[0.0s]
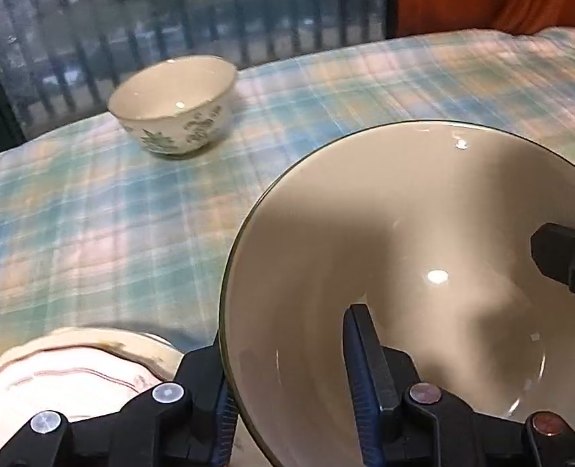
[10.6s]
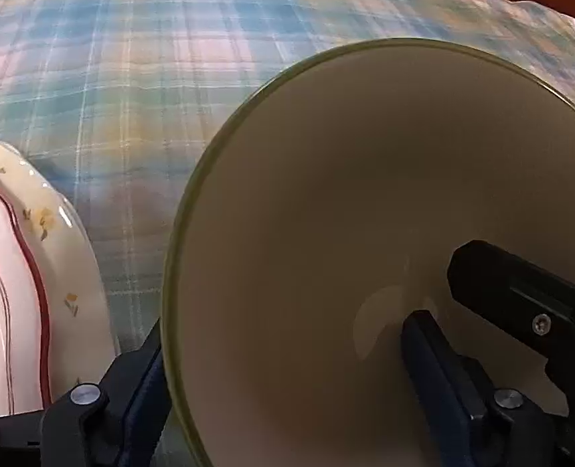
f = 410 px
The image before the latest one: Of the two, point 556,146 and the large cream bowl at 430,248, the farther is point 556,146.
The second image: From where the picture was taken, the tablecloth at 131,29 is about 24.9 cm away.
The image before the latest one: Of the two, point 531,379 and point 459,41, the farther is point 459,41.
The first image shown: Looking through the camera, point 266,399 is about 8.9 cm away.
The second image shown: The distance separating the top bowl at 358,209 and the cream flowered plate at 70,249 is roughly 8.8 cm.
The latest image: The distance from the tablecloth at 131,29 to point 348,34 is 17.2 cm.
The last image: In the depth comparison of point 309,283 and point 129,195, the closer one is point 309,283.
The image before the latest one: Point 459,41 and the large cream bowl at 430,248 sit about 48.5 cm from each other.
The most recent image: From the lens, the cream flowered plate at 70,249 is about 11.4 cm away.
